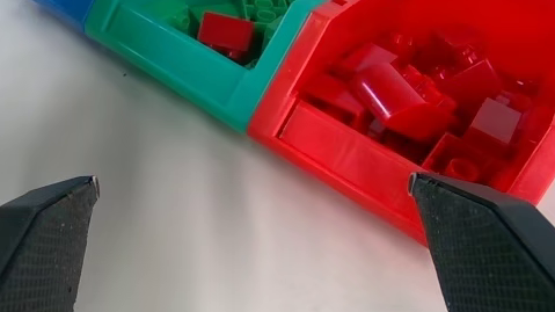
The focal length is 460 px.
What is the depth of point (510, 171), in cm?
20.2
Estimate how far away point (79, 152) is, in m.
0.239
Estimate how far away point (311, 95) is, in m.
0.222
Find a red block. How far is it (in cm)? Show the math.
Position in the image: (491, 130)
Edges: (474, 117), (512, 136)
Size in the image = sqrt((512 - 474)**2 + (136 - 117)**2) = 42 px
True size ~ 1.9 cm
Distance from the camera = focal length * true size / size in the image = 460 * 1.9 / 42 = 20.8 cm
